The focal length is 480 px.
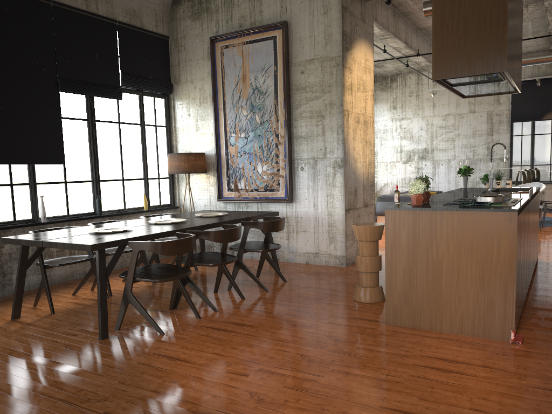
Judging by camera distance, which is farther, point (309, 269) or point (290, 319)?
point (309, 269)

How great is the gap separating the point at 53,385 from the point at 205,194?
6013mm

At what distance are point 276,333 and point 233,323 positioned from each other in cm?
61

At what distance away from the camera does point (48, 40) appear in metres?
7.38

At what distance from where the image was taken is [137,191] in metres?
9.12

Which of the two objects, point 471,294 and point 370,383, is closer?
point 370,383

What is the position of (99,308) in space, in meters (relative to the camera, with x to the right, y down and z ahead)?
(-1.83, 0.89, 4.95)

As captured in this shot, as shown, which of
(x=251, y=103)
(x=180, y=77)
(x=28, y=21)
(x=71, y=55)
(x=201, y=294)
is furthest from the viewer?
(x=180, y=77)

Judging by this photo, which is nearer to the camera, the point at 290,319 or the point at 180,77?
the point at 290,319

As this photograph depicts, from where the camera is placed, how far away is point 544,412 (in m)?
3.22

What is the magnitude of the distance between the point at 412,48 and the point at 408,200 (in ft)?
13.4

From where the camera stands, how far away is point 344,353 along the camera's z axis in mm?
4355

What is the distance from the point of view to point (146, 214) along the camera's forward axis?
9200 mm

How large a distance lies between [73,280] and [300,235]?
3.89m

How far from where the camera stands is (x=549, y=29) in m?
10.9

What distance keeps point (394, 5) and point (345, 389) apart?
9617 millimetres

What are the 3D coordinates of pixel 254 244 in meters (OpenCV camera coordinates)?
(-0.33, 0.33, 7.13)

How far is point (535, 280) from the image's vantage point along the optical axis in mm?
6816

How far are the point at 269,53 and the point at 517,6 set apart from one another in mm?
4364

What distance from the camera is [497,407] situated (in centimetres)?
331

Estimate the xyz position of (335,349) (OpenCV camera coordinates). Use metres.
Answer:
(0.56, 1.19, 4.48)

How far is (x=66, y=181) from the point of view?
779 cm

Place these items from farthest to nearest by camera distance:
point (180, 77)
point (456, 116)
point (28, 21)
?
point (456, 116) > point (180, 77) > point (28, 21)
